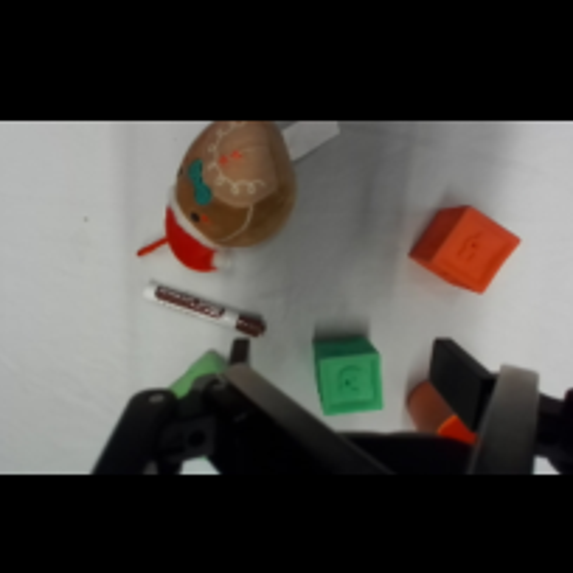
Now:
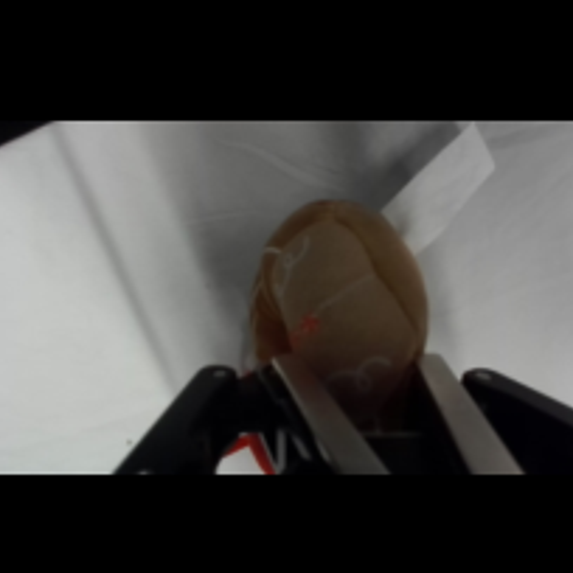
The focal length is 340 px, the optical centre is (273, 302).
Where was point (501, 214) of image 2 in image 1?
[342, 167]
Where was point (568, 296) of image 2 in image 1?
[362, 227]
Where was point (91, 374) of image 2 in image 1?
[83, 164]
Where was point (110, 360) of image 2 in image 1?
[99, 160]
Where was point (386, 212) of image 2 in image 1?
[284, 137]
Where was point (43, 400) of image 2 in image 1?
[44, 168]
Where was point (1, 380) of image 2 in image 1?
[22, 144]
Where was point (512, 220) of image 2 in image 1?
[347, 172]
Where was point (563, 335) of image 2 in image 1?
[354, 248]
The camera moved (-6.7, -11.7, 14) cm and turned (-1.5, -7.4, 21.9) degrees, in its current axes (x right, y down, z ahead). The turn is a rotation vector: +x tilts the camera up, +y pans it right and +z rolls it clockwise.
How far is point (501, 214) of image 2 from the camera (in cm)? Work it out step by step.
Same point in image 1: (342, 167)
Lens distortion: small
Corrected for the turn = (342, 167) rotated by (1.5, 7.4, -21.9) degrees = (329, 128)
Shift in x = 329 - 501 = -172 px
Pixels from centre = 329 - 273 = 56 px
Depth = (focal length · move right - pixels from centre · move ahead) / shift = (340 · (-6.7) - 56 · 14) / (-172) = (-2278 - 784) / (-172) = -3062 / (-172) = 17.8 cm
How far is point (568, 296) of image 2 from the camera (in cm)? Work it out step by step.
Same point in image 1: (362, 227)
Lens distortion: small
Corrected for the turn = (362, 227) rotated by (1.5, 7.4, -21.9) degrees = (372, 177)
Shift in x = 372 - 568 = -196 px
Pixels from centre = 372 - 273 = 99 px
Depth = (focal length · move right - pixels from centre · move ahead) / shift = (340 · (-6.7) - 99 · 14) / (-196) = (-2278 - 1386) / (-196) = -3664 / (-196) = 18.7 cm
